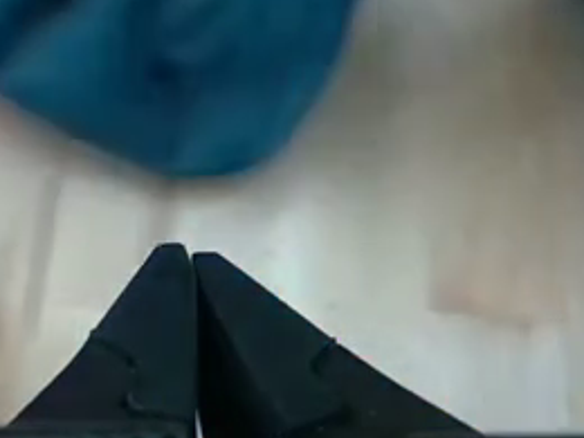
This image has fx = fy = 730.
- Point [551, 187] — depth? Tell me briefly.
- Point [551, 187] appears at a camera distance of 27.9 cm.
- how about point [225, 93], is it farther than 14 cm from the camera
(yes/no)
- yes
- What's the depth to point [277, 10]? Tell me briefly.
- The camera is separated from point [277, 10] by 23.1 cm.
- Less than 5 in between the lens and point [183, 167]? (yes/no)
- no
